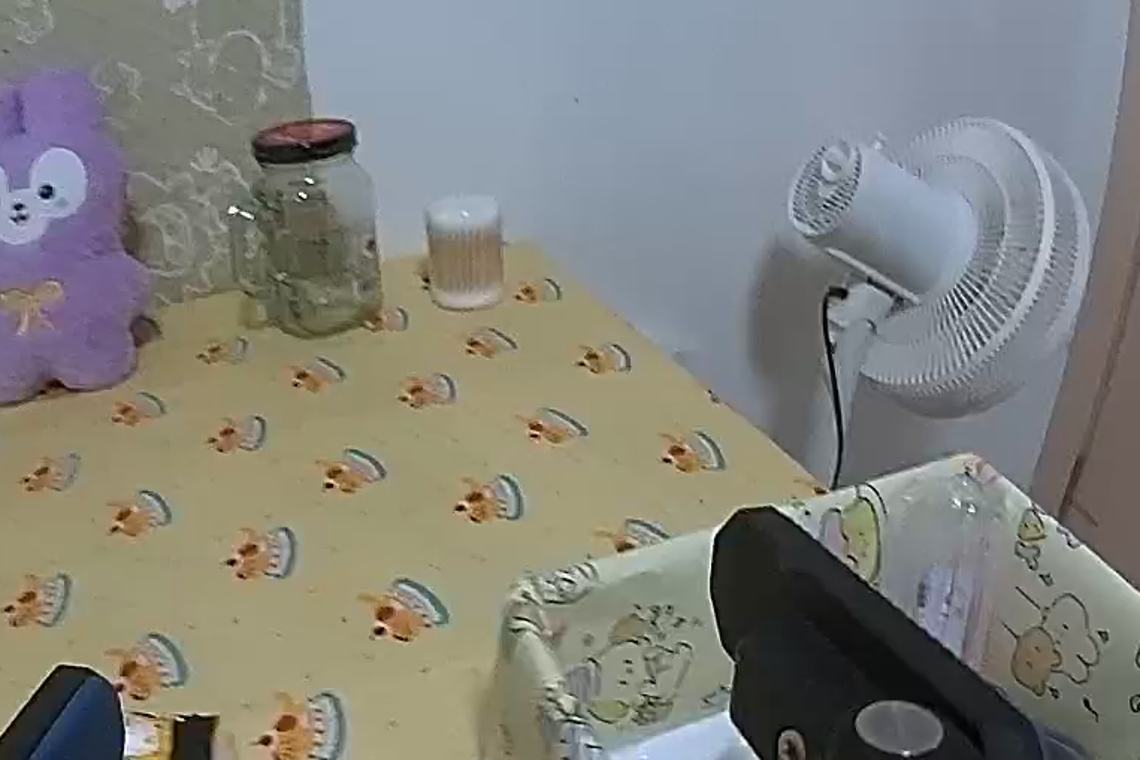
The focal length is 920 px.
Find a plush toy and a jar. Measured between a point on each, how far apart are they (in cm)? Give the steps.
Plush toy: at (51, 294), depth ≈ 55.5 cm
Jar: at (308, 220), depth ≈ 60.2 cm
Difference in the image plane ≈ 17.4 cm
Depth difference = 60.2 − 55.5 = 4.7 cm
Straight-line distance = √(difference in the image plane² + depth difference²) = √(17.4² + 4.7²) = 18.0 cm
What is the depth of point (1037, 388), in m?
1.208
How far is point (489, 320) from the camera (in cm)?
65.7
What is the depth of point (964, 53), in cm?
88.7
